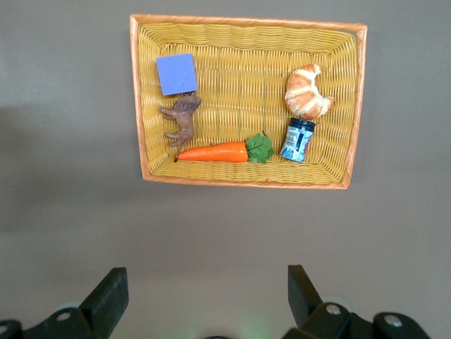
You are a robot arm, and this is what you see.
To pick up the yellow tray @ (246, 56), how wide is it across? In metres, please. Around 0.395 metres, I'd say.
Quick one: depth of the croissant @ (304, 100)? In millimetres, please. It's about 487 millimetres away.
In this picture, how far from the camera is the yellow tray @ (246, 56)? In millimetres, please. It's 512 millimetres away.
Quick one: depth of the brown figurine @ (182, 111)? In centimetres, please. That's 50.9 centimetres.
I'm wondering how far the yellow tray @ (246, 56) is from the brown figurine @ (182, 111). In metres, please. Around 0.159 metres.
